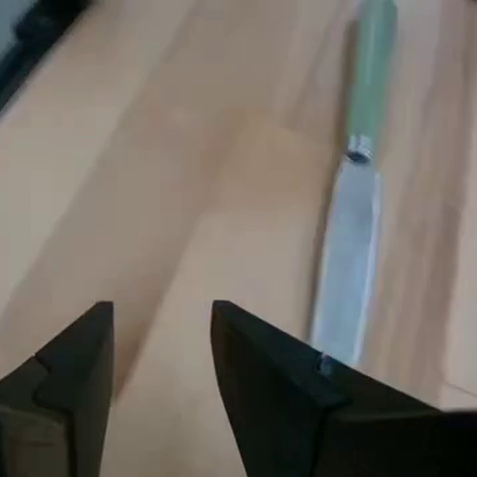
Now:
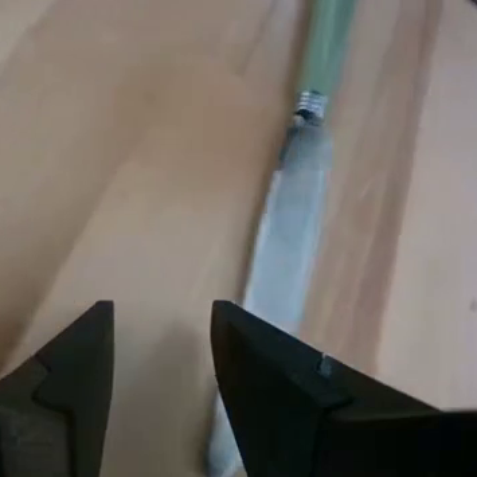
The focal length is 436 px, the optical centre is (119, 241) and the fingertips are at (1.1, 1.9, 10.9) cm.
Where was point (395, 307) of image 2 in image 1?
[461, 318]
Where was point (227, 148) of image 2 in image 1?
[289, 187]
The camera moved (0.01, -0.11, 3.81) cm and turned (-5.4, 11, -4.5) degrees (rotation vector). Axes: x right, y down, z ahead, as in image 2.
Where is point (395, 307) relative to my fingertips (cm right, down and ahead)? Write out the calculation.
In image 1: (461, 318)
Lens distortion: small
Corrected for the turn = (461, 318) rotated by (5.4, -11, 4.5) degrees = (334, 290)
Disparity in x = 334 - 395 = -61 px
Pixels from centre = 334 - 119 = 215 px
Depth = (focal length × move right - pixels from centre × move ahead) / disparity = (436 × 0.01 - 215 × 3.81) / (-61) = (4.36 - 819.15) / (-61) = -814.79 / (-61) = 13.4 cm
Right of the camera = (x - centre x) × depth / focal length = (395 - 119) × 13.4 / 436 = 8.5 cm
Down from the camera = (y - centre y) × depth / focal length = (307 - 241) × 13.4 / 436 = 2.0 cm
Offset = (right, down, depth) - fingertips = (8.5, 2.0, 13.4) - (1.1, 1.9, 10.9) = (7.4, 0.1, 2.5) cm
Between the fingers? no
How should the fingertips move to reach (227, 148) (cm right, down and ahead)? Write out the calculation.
In image 1: (289, 187)
Lens distortion: small
Corrected for the turn = (289, 187) rotated by (5.4, -11, 4.5) degrees = (205, 159)
Disparity in x = 205 - 227 = -22 px
Pixels from centre = 205 - 119 = 86 px
Depth = (focal length × move right - pixels from centre × move ahead) / disparity = (436 × 0.01 - 86 × 3.81) / (-22) = (4.36 - 327.66) / (-22) = -323.3 / (-22) = 14.7 cm
Right of the camera = (x - centre x) × depth / focal length = (227 - 119) × 14.7 / 436 = 3.6 cm
Down from the camera = (y - centre y) × depth / focal length = (148 - 241) × 14.7 / 436 = -3.1 cm
Offset = (right, down, depth) - fingertips = (3.6, -3.1, 14.7) - (1.1, 1.9, 10.9) = (2.5, -5.0, 3.8) cm
Between the fingers? no
